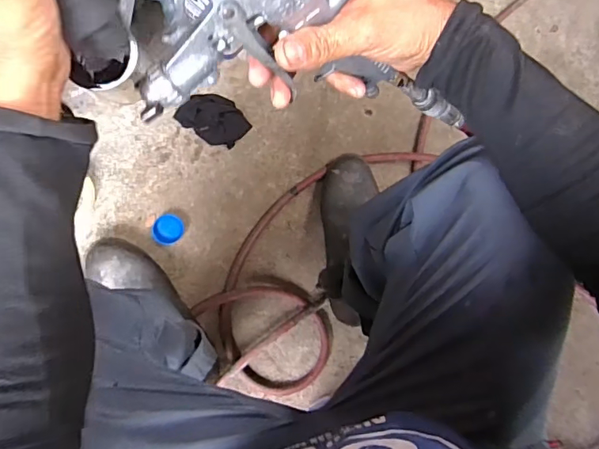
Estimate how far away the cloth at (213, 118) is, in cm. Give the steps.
Opposite edges: (186, 101), (242, 138)
Real size ~ 11.1 cm
Size in the image = sqrt((242 - 186)**2 + (138 - 101)**2) = 67 px
Focal length ~ 480 px
Distance from the camera = focal length * real size / size in the image = 480 * 11.1 / 67 = 79.5 cm
